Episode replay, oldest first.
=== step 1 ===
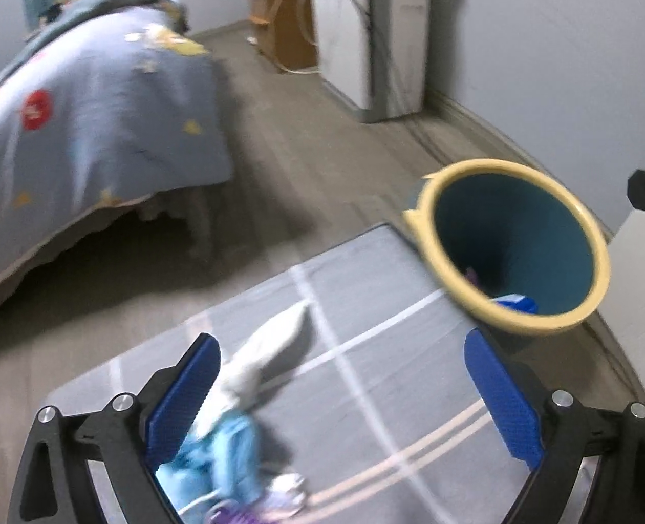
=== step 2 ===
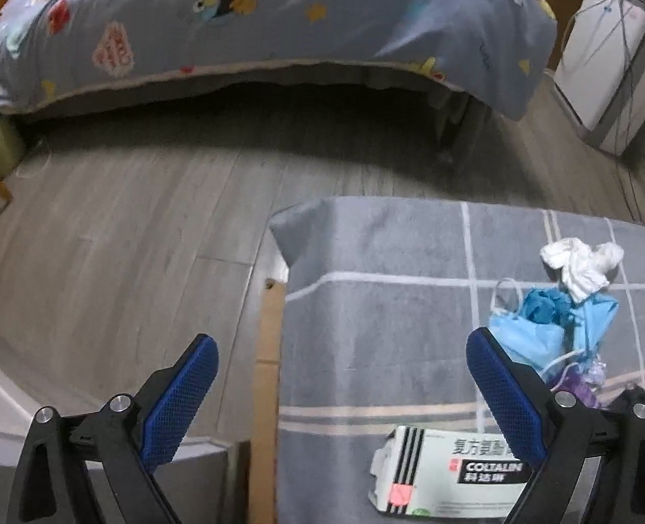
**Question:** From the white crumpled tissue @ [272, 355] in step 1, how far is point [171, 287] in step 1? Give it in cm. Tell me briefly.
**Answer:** My estimate is 46.9 cm.

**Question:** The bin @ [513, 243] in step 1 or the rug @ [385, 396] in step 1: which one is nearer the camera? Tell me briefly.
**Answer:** Pretty sure it's the rug.

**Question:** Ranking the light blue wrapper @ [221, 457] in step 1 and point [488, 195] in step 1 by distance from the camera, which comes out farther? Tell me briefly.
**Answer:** Point [488, 195] in step 1, it's more distant.

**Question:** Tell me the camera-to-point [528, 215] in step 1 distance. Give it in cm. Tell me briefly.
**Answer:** About 40.7 cm from the camera.

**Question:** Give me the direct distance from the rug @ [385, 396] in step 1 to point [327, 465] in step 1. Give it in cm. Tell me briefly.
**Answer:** Roughly 8.3 cm in a straight line.

